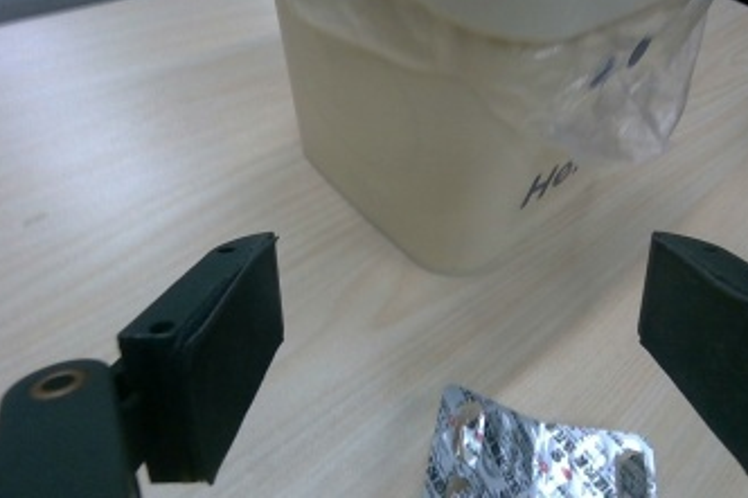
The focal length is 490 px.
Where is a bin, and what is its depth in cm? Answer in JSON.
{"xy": [444, 127], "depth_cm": 17.4}
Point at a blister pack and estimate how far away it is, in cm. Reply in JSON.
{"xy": [535, 460], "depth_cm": 18.6}
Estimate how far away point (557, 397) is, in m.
0.209
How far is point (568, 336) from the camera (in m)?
0.229
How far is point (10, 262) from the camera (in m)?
0.224
